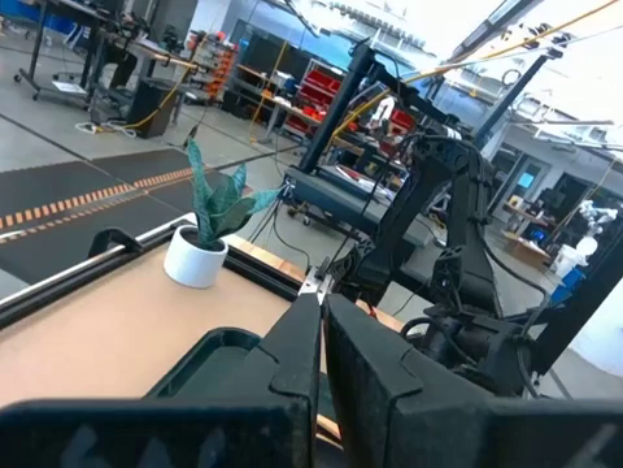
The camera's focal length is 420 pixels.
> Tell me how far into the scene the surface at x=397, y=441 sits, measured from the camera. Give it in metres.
0.057 metres
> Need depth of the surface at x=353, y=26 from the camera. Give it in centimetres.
477.8 centimetres
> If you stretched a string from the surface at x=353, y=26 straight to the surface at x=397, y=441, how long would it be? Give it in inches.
208.6 inches
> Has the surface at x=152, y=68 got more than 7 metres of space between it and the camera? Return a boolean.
false
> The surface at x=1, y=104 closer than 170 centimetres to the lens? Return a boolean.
false
